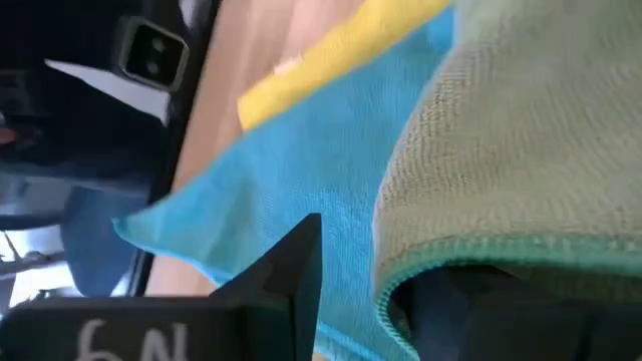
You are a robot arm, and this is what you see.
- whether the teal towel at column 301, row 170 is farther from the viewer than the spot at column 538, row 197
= Yep
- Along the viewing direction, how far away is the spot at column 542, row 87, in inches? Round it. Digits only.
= 4
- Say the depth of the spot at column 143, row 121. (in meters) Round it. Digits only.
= 0.28
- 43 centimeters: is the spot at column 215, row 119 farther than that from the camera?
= Nope
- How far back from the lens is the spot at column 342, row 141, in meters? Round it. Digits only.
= 0.17
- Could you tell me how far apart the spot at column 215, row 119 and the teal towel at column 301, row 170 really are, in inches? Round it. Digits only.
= 4
